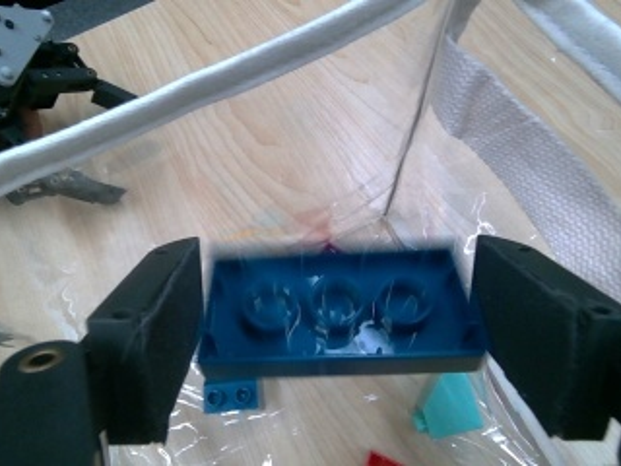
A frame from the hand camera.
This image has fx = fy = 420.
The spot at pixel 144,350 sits 6.4 cm from the camera.
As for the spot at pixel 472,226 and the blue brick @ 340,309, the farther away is the spot at pixel 472,226.
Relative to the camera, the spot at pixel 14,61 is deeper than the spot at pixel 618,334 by 17.3 cm.
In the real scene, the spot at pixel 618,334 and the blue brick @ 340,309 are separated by 5.1 cm, point to point.
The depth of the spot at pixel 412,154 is 33.4 cm.
